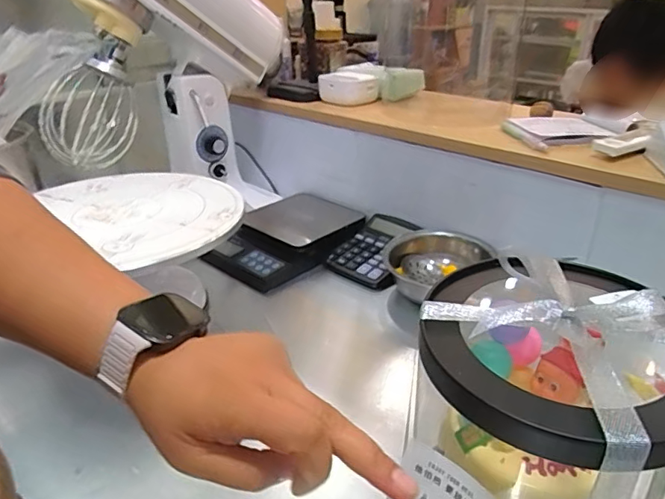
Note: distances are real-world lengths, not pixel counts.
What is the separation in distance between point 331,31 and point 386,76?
179 mm

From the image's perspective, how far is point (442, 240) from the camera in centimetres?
74.1

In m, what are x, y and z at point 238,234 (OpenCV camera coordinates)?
(-0.152, -0.024, 0.828)

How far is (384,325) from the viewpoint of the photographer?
656 mm

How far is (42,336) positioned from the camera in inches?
12.44

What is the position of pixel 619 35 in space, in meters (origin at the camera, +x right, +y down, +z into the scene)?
(0.593, -0.443, 0.980)

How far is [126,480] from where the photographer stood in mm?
455

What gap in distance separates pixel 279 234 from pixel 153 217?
22.5 centimetres

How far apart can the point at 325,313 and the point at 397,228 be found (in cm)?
20.7

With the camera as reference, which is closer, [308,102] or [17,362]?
[17,362]

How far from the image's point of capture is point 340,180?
35.20 inches

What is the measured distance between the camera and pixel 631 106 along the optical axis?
1085mm

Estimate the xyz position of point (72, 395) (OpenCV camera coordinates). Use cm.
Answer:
(-27.3, 15.4, 55.0)

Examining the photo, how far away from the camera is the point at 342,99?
90.1cm

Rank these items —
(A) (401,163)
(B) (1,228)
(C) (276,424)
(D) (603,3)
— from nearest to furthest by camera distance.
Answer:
(C) (276,424) → (B) (1,228) → (A) (401,163) → (D) (603,3)

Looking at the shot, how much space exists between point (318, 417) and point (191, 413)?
0.062 meters

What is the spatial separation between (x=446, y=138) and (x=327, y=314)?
0.307 metres

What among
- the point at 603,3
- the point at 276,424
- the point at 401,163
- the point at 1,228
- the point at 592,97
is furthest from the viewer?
the point at 603,3

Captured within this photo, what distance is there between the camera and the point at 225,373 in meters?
0.260

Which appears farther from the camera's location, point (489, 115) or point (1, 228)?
point (489, 115)

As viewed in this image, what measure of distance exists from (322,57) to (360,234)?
43.0cm

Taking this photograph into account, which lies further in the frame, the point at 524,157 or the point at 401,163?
the point at 401,163

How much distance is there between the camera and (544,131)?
0.691 m
